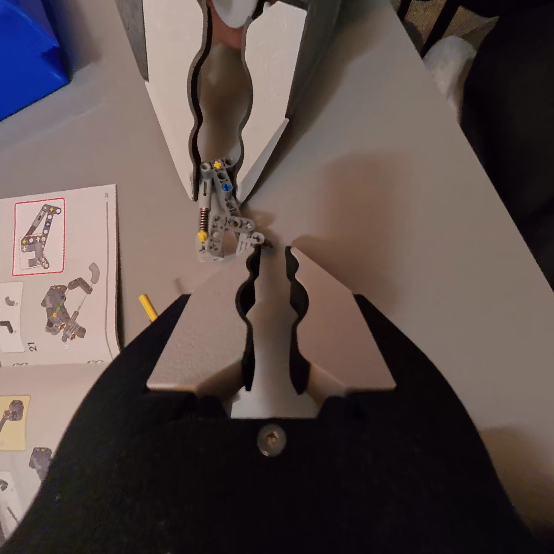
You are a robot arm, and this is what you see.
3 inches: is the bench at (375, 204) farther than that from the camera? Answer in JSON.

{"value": true}

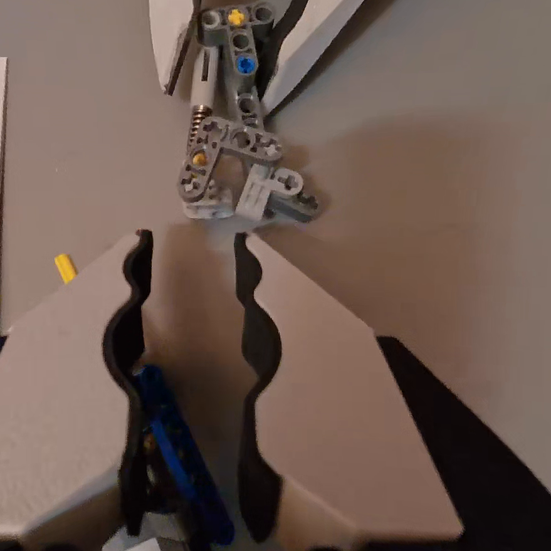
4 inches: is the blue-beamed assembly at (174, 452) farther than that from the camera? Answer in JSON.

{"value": true}

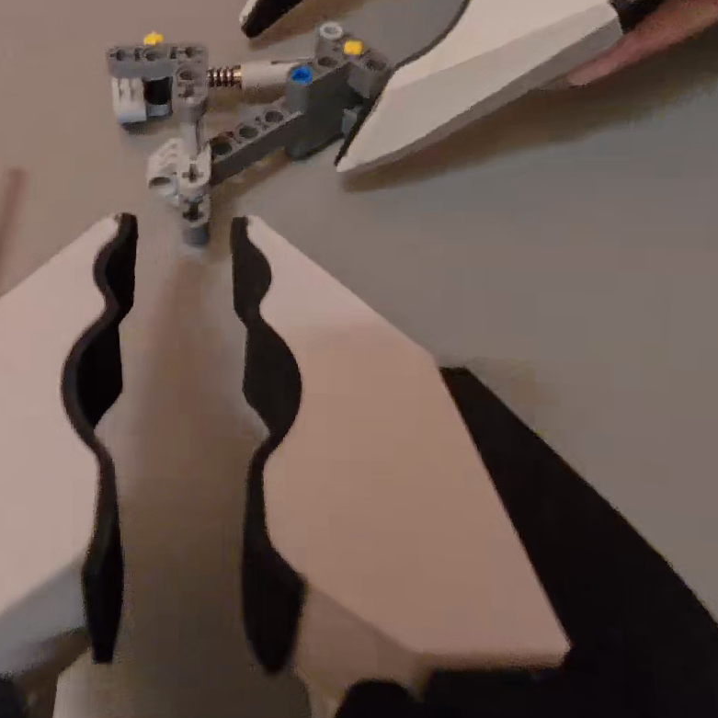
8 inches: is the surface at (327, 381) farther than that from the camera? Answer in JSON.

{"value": false}

